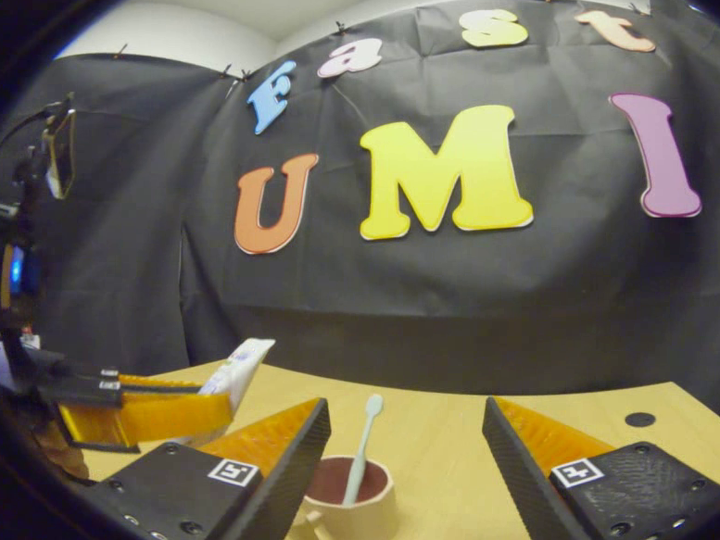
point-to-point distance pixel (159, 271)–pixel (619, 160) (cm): 128.5
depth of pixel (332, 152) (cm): 68.2
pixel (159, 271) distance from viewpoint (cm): 86.9
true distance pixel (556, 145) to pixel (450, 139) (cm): 21.0
